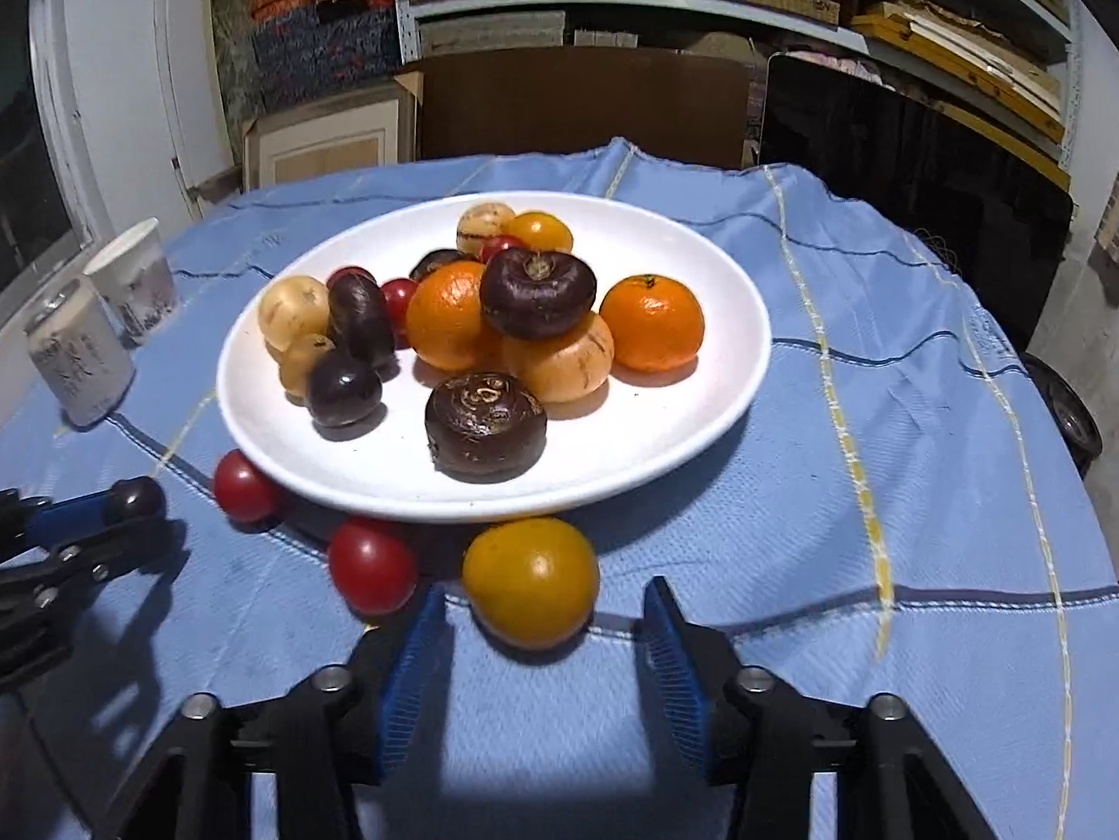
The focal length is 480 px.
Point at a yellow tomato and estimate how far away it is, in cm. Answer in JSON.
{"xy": [532, 583], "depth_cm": 11.6}
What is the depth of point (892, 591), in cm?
10.8
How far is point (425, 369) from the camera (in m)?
0.204
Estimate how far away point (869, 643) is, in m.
0.102
